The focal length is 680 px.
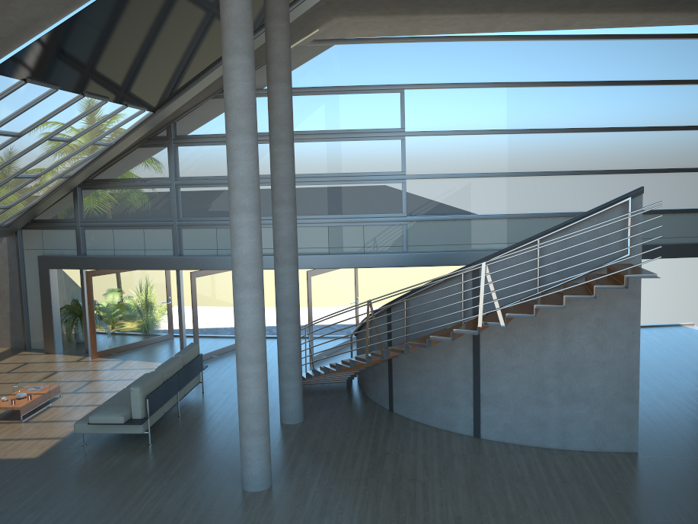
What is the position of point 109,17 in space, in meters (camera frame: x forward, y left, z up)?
(8.47, 2.99, 3.06)

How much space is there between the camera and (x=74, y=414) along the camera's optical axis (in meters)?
11.6

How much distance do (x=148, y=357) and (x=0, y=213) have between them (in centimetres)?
428

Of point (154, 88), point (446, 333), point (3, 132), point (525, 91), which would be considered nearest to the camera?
point (446, 333)

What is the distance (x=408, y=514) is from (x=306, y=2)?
332 inches

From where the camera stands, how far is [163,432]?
10.6 meters

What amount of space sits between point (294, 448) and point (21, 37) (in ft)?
20.9

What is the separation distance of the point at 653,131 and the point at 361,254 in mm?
6790

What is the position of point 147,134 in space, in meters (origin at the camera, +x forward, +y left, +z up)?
(14.51, 4.32, 2.73)

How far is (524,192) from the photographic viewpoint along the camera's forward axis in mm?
14278

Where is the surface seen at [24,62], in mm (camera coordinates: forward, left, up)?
(8416, 4015, 2476)

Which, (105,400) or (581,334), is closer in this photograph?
(581,334)

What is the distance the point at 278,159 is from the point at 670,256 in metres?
9.08

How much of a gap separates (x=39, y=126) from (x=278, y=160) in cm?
387

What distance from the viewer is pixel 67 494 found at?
8.58 m

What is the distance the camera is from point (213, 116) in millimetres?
14397

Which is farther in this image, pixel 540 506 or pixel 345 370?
pixel 345 370

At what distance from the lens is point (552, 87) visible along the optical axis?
46.1ft

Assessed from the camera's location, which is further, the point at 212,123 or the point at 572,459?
the point at 212,123

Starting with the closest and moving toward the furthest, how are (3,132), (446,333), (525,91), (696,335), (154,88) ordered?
(446,333), (3,132), (154,88), (525,91), (696,335)

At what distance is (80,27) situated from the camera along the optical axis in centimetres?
831

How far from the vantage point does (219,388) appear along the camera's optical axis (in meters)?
12.8

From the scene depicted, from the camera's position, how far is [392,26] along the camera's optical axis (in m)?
14.6
